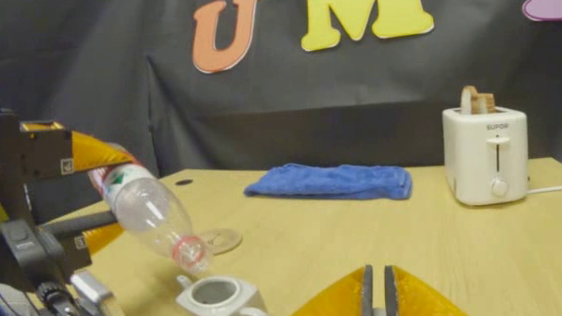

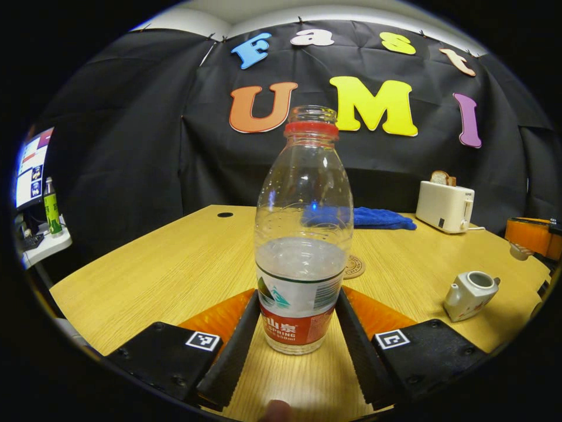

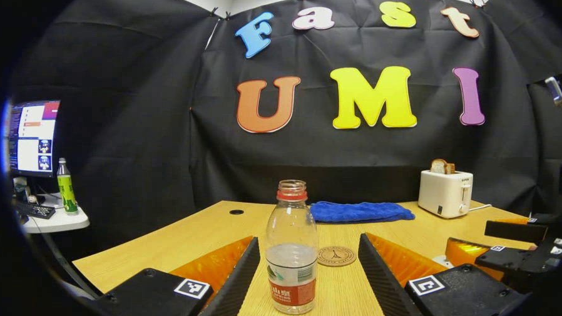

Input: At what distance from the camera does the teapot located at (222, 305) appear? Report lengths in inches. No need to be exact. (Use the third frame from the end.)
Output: About 8 inches
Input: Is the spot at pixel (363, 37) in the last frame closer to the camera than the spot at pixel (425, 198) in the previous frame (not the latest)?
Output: No
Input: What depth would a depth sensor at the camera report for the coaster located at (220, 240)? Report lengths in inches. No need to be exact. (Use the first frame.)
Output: About 18 inches
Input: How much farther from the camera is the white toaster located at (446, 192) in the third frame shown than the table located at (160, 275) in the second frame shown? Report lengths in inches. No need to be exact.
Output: 7 inches
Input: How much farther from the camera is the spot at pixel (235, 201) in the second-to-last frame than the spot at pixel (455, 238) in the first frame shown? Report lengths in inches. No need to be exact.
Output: 17 inches
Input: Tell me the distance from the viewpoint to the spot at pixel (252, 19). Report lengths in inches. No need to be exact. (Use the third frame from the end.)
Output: About 34 inches
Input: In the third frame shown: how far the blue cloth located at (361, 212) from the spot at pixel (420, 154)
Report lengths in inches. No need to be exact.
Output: About 16 inches
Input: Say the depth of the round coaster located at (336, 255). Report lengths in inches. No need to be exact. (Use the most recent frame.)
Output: About 14 inches
